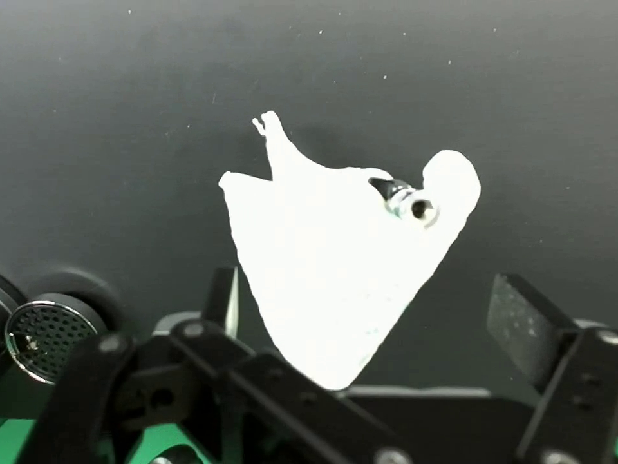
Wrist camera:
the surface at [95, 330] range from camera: 403 millimetres.
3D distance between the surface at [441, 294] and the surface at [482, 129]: 143 millimetres.
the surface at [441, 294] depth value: 418 millimetres.
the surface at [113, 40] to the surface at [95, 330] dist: 241 millimetres.
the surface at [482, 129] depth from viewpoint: 363 millimetres.
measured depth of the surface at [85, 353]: 101 millimetres.
